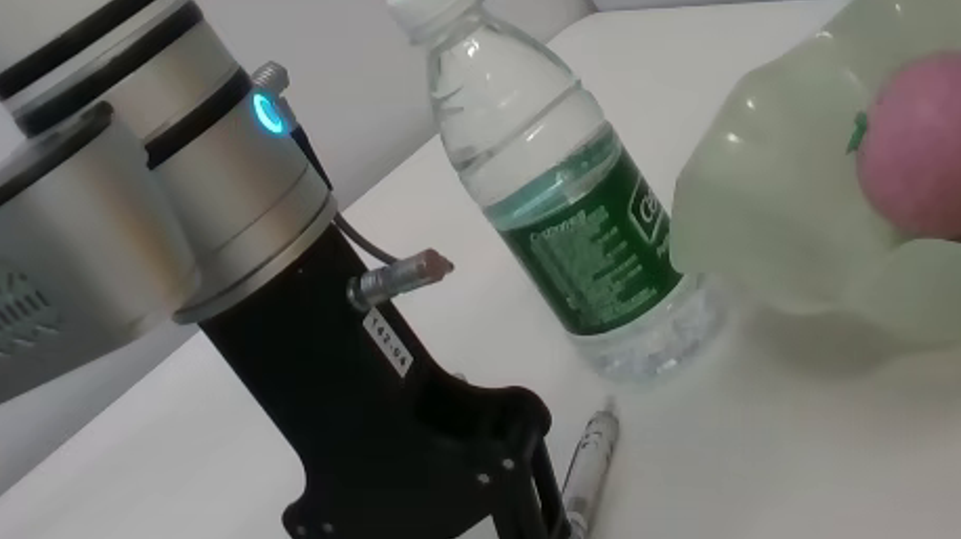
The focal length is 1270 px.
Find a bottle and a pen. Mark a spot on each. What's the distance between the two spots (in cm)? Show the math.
Bottle: at (546, 191), depth ≈ 46.6 cm
Pen: at (588, 475), depth ≈ 44.6 cm
Difference across the image ≈ 9.8 cm
Depth difference = 46.6 − 44.6 = 2.0 cm
Distance = √(difference across the image² + depth difference²) = √(9.8² + 2.0²) = 10.0 cm
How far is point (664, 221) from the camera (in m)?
0.487
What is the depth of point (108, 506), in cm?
69.2
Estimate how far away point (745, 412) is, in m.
0.443
